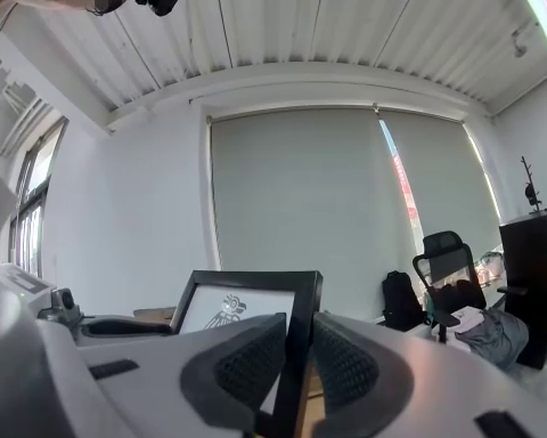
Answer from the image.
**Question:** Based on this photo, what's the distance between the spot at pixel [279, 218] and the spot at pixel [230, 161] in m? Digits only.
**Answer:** 0.68

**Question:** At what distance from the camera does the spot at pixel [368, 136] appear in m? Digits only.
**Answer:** 1.54

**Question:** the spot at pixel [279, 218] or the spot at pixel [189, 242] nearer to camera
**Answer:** spot at pixel [189, 242]

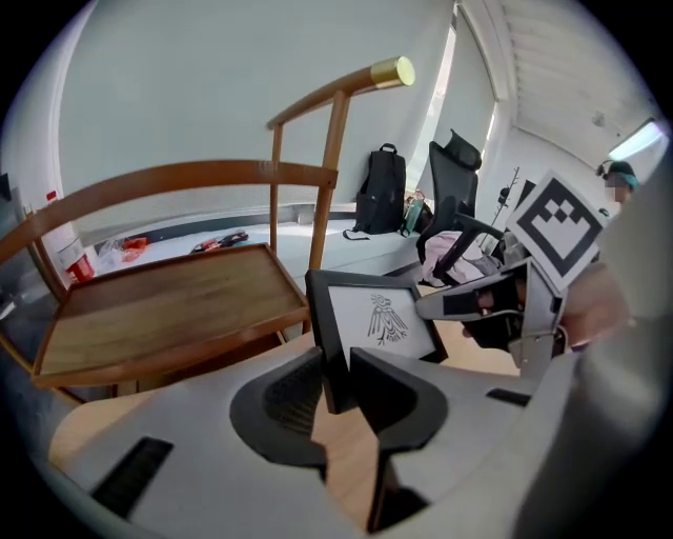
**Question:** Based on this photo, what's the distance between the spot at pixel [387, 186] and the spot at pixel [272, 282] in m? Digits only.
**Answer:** 0.78

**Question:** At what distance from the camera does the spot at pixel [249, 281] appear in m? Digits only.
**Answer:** 0.34

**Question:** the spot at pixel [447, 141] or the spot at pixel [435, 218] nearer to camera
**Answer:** spot at pixel [435, 218]

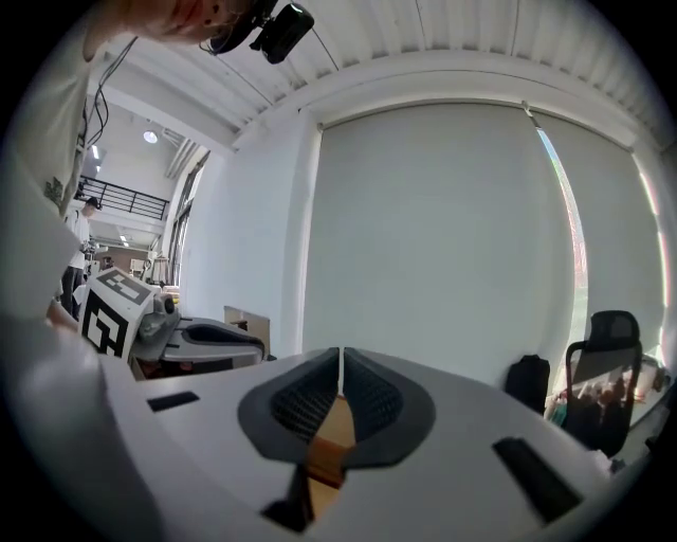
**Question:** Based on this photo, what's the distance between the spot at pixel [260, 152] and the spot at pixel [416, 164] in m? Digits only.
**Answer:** 1.35

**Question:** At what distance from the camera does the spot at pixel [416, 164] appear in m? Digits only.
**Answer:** 0.83

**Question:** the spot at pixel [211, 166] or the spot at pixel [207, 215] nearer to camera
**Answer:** spot at pixel [207, 215]

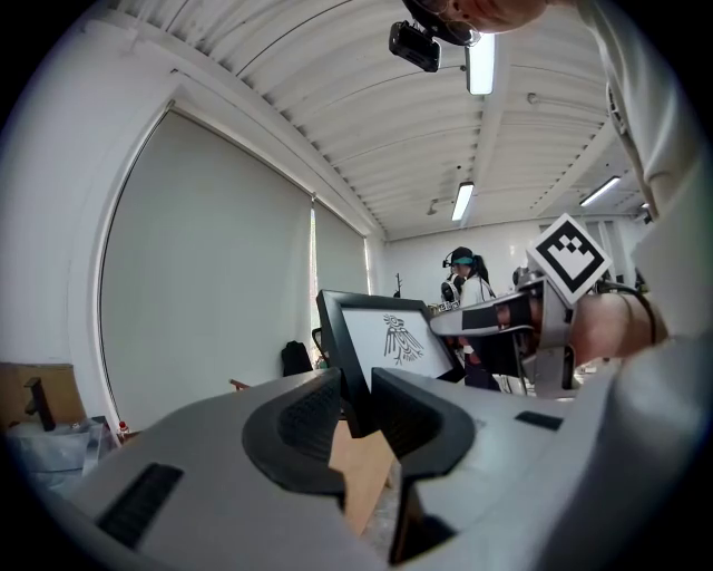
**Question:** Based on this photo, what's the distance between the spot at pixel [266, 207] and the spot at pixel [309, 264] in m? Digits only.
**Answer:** 0.78

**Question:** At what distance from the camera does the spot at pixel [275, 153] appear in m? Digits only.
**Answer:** 1.33

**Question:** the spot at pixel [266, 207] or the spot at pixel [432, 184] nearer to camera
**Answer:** spot at pixel [266, 207]

